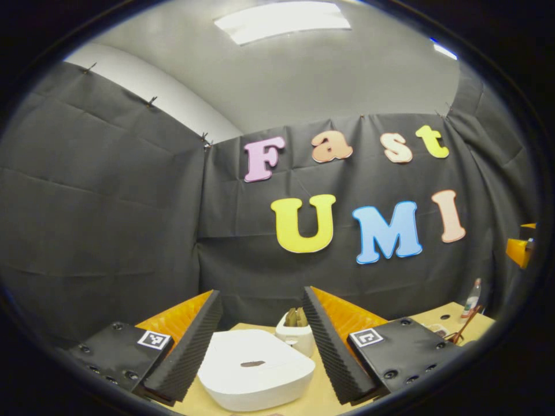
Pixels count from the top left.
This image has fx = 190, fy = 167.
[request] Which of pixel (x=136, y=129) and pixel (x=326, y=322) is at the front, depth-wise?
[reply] Pixel (x=326, y=322).
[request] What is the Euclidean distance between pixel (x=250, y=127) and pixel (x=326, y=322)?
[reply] About 329.2 cm.
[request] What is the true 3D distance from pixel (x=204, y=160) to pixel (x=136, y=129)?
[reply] About 67.2 cm.
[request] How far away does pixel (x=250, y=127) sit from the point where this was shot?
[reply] About 289.0 cm.
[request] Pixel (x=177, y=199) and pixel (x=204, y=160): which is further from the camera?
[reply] Pixel (x=204, y=160).
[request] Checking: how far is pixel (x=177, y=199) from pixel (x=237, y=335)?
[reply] About 95.0 cm.
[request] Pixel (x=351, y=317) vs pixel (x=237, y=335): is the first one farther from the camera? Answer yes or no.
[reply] No.
